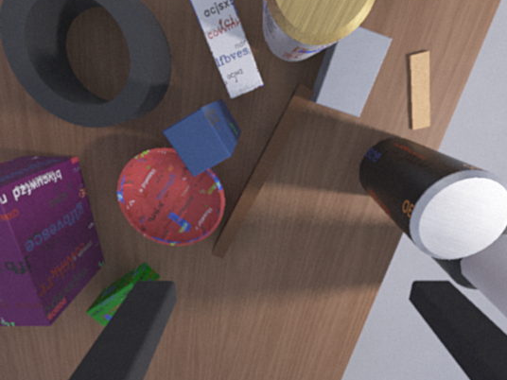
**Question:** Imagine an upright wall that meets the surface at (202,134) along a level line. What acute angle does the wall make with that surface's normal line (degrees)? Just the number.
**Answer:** 0

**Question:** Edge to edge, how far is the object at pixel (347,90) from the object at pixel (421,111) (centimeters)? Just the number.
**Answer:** 3.4

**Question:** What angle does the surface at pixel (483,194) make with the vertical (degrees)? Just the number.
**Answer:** 90

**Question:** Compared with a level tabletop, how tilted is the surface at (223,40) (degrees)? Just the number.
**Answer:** 0

